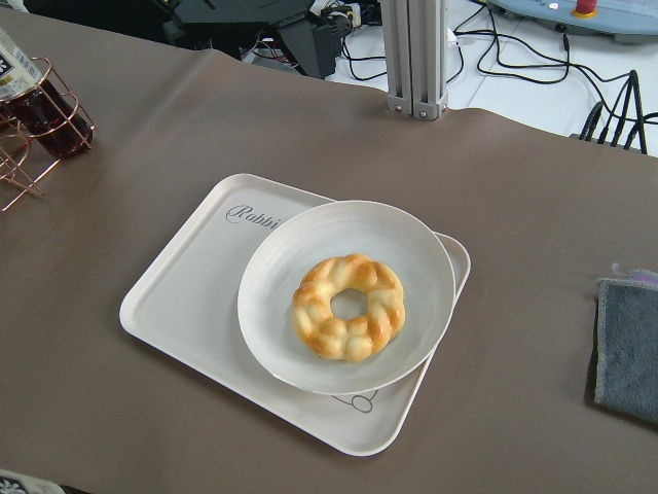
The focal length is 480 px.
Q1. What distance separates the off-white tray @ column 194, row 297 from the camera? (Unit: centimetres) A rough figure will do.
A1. 49 centimetres.

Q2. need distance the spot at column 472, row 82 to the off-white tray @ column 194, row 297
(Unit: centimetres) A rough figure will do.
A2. 55 centimetres.

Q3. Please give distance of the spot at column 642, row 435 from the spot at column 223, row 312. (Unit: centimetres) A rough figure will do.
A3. 37 centimetres.

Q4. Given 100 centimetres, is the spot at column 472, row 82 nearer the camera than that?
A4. Yep.

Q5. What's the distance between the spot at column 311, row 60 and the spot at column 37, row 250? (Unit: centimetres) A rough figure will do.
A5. 48 centimetres.

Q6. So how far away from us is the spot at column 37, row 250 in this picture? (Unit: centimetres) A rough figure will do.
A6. 57 centimetres.

